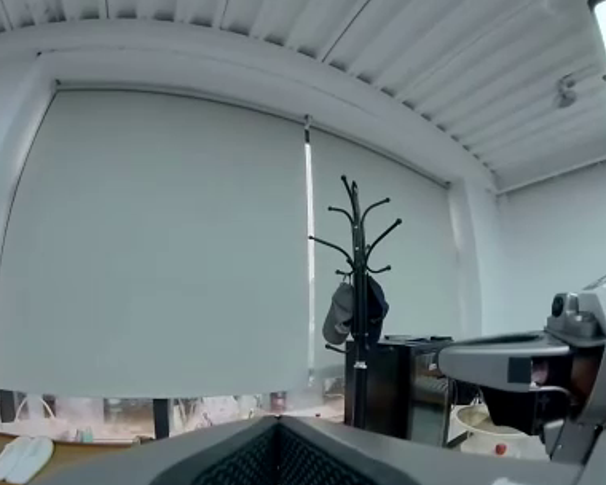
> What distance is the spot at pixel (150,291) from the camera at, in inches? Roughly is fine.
Around 41 in
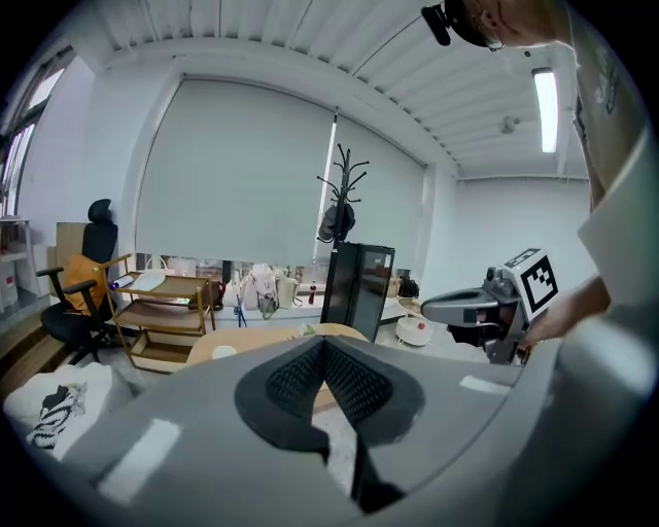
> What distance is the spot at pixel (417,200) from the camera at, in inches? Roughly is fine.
Around 90 in
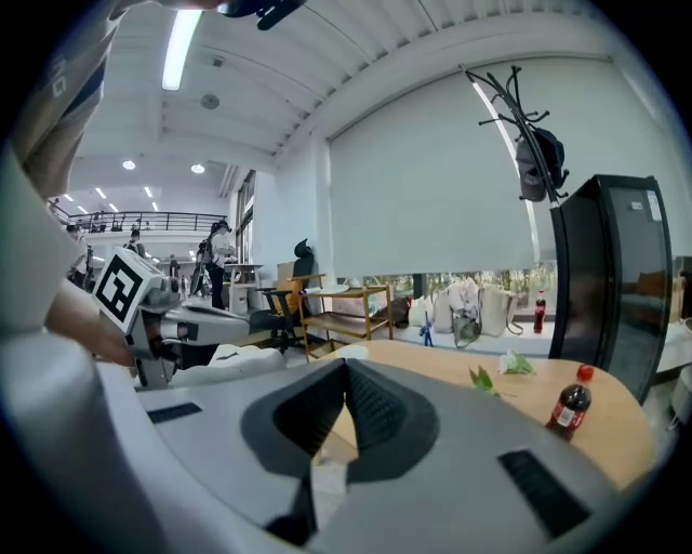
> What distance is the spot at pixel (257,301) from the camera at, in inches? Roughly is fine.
Around 101 in
